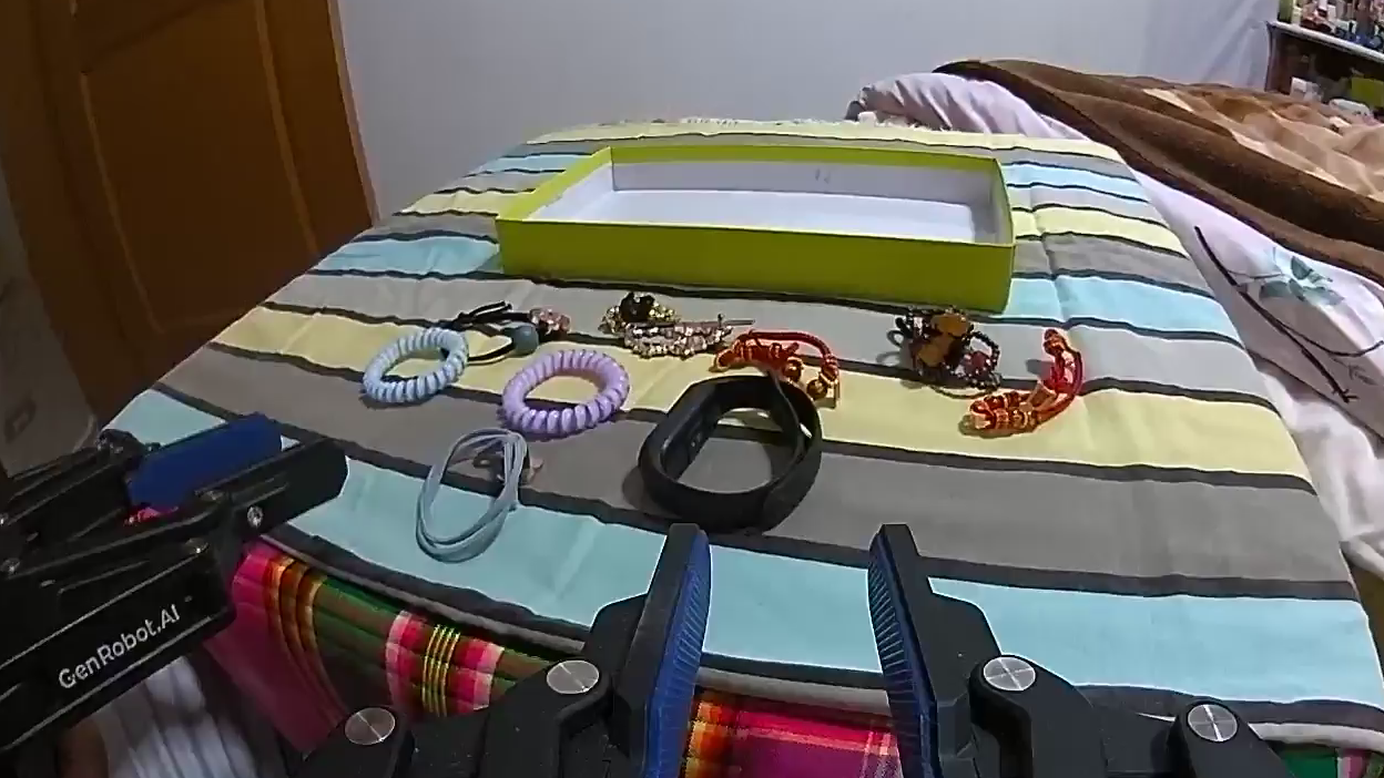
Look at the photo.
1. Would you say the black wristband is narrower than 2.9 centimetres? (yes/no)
no
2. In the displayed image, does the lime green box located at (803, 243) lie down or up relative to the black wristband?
up
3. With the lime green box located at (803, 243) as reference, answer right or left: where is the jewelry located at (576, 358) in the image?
left
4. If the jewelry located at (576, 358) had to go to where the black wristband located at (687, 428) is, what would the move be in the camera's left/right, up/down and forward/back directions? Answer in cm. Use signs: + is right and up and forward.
5.5, -2.5, -5.1
